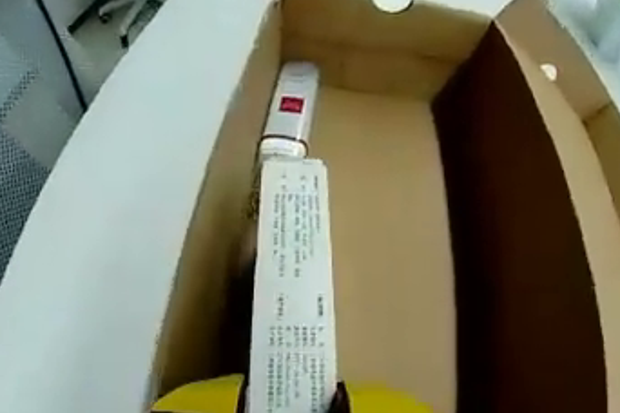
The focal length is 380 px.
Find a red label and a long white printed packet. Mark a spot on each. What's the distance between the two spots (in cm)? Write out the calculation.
Red label: at (292, 107), depth ≈ 24.0 cm
Long white printed packet: at (292, 297), depth ≈ 12.3 cm
Offset across the image ≈ 9.1 cm
Depth offset = 24.0 − 12.3 = 11.7 cm
Distance = √(offset across the image² + depth offset²) = √(9.1² + 11.7²) = 14.8 cm
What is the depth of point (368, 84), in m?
0.286
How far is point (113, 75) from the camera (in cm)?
30.6
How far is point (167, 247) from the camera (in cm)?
21.7
